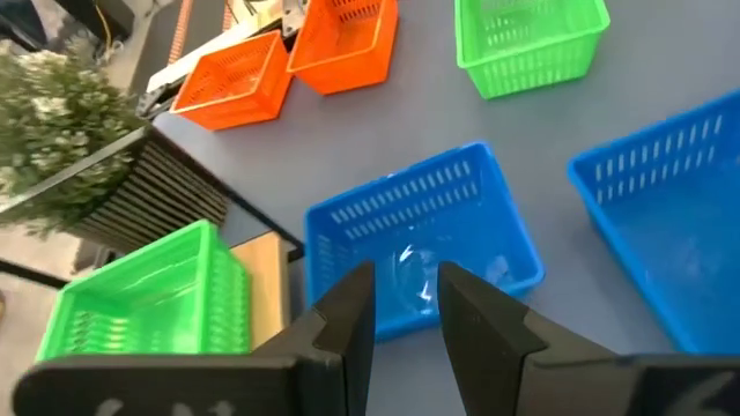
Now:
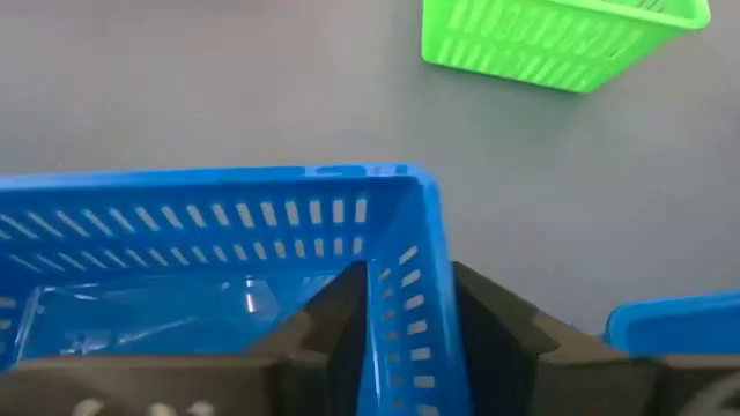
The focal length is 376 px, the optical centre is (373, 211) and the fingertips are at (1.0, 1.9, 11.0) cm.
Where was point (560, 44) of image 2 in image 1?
[545, 62]
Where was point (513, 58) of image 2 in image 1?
[528, 78]
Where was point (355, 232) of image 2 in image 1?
[466, 180]
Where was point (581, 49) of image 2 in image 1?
[558, 59]
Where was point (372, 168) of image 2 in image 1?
[459, 146]
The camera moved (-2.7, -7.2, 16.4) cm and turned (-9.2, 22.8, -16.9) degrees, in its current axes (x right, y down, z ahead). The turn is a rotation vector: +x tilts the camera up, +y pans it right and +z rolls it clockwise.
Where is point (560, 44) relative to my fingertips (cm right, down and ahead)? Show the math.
Match in image 1: (545, 62)
Lens distortion: small
With the camera's turn undone = (545, 62) rotated by (9.2, -22.8, 16.9) degrees = (433, 44)
Shift in x = 433 − 560 = -127 px
Pixels from centre = 433 − 373 = 60 px
Depth = (focal length × move right − pixels from centre × move ahead) / shift = (376 × (-2.7) − 60 × 16.4) / (-127) = (-1015.2 − 984) / (-127) = -1999.2 / (-127) = 15.7 cm
Right of the camera ≈ 7.9 cm
Down from the camera ≈ -7.1 cm
Offset = (right, down, depth) − fingertips = (7.9, -7.1, 15.7) − (1.0, 1.9, 11.0) = (6.9, -9.0, 4.7) cm
Would the fingertips close on that exact spot? no
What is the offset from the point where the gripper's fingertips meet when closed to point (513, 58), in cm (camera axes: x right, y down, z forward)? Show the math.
Match in image 1: (528, 78)
Lens distortion: small
With the camera's turn undone = (528, 78) rotated by (9.2, -22.8, 16.9) degrees = (415, 52)
Shift in x = 415 − 513 = -98 px
Pixels from centre = 415 − 373 = 42 px
Depth = (focal length × move right − pixels from centre × move ahead) / shift = (376 × (-2.7) − 42 × 16.4) / (-98) = (-1015.2 − 688.8) / (-98) = -1704 / (-98) = 17.4 cm
Right of the camera ≈ 6.6 cm
Down from the camera ≈ -7.2 cm
Offset = (right, down, depth) − fingertips = (6.6, -7.2, 17.4) − (1.0, 1.9, 11.0) = (5.6, -9.1, 6.4) cm
Would the fingertips close on that exact spot? no
